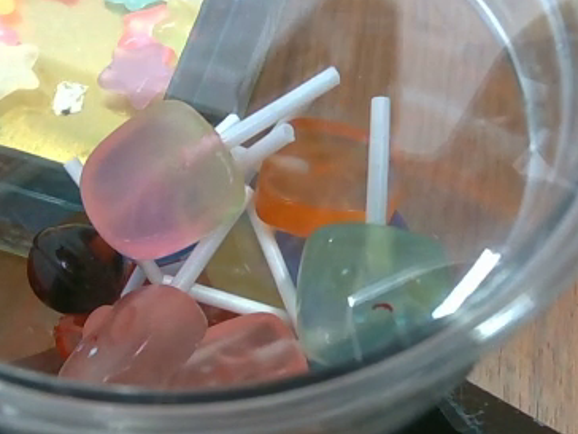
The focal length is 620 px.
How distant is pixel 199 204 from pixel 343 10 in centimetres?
14.3

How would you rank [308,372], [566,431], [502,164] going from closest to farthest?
[308,372] → [566,431] → [502,164]

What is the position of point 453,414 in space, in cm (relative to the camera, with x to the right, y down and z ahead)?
(2.5, 3.0, 9.3)

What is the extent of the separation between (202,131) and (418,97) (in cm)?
11.5

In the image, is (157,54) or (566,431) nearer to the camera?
(566,431)

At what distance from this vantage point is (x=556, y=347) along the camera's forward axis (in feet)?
0.515

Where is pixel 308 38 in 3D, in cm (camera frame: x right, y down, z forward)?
(0.7, -5.9, 20.8)

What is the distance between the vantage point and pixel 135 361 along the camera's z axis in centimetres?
8.3

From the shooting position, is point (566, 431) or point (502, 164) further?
point (502, 164)

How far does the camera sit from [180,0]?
20.3 cm

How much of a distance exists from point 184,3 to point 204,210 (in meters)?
0.132

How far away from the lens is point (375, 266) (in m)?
0.087

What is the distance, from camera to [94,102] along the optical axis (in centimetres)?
18.6

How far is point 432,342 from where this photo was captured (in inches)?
3.27

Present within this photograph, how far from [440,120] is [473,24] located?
0.041m

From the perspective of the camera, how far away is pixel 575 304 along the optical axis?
0.534 feet

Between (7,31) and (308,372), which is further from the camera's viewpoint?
(7,31)

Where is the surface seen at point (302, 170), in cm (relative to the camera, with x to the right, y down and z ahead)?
(0.2, -0.7, 9.6)

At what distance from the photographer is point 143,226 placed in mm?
89

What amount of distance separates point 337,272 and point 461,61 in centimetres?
13.5

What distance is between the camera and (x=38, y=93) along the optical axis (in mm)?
188

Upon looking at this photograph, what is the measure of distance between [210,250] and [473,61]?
0.456 feet

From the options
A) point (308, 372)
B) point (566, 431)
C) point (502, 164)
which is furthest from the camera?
point (502, 164)
